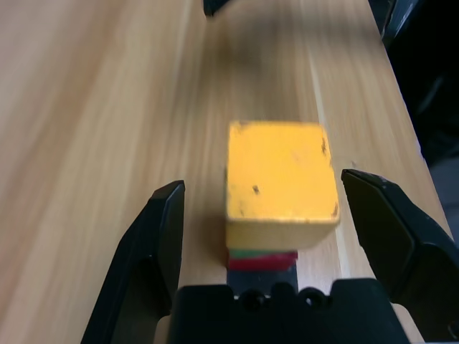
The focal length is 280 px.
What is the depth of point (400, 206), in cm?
8.9
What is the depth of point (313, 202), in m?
0.109
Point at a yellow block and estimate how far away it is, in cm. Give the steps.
Position in the image: (282, 207)
Edges: (226, 186), (336, 186)
Size in the image = 336 - 226 = 110 px
Real size ≈ 4.4 cm
Depth = focal length × real size / size in the image = 280 × 4.4 / 110 = 11.2 cm
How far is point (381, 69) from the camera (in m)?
0.309
